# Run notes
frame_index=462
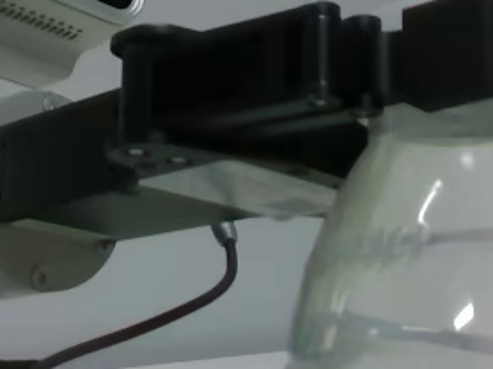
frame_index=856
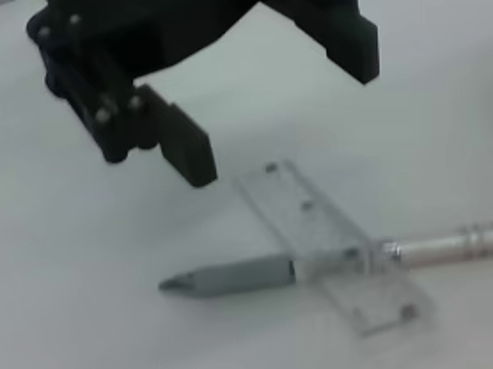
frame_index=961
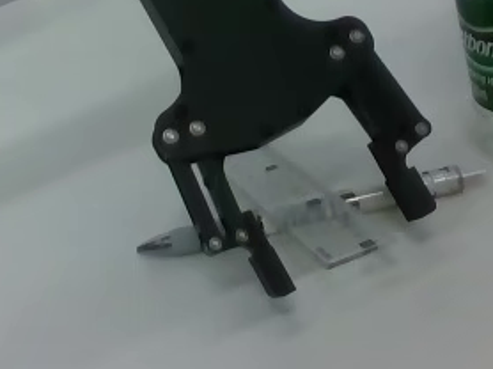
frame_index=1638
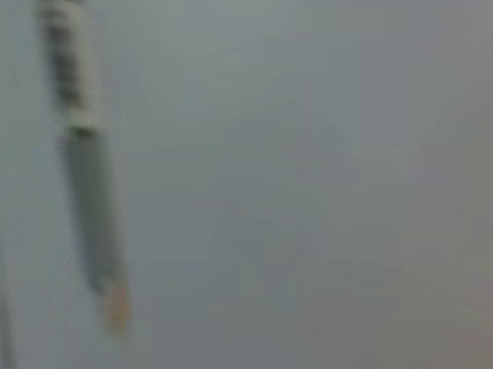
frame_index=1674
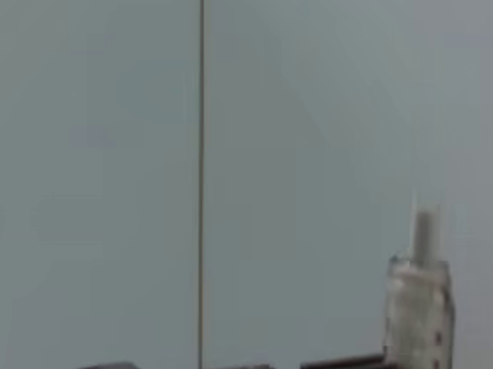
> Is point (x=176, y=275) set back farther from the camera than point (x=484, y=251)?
Yep
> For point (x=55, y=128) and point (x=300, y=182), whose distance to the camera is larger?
point (x=55, y=128)
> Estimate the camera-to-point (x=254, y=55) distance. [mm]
574
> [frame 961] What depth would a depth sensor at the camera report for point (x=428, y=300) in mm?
394
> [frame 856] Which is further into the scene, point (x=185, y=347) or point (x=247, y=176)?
point (x=247, y=176)
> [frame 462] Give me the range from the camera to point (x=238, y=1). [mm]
776
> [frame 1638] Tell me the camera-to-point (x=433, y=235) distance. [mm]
504
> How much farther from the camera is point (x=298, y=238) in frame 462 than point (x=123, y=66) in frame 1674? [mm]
194
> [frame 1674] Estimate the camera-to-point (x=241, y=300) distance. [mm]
556
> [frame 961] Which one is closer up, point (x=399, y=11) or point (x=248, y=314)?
point (x=248, y=314)
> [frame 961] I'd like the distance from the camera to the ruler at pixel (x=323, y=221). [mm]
446
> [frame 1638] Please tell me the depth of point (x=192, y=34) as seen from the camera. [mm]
562
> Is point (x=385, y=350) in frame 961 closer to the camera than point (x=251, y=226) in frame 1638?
Yep
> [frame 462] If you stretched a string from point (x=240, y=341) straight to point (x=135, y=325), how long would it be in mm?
90
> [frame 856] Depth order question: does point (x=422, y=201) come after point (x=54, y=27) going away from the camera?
Yep
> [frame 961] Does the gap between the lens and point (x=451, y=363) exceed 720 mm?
Nope
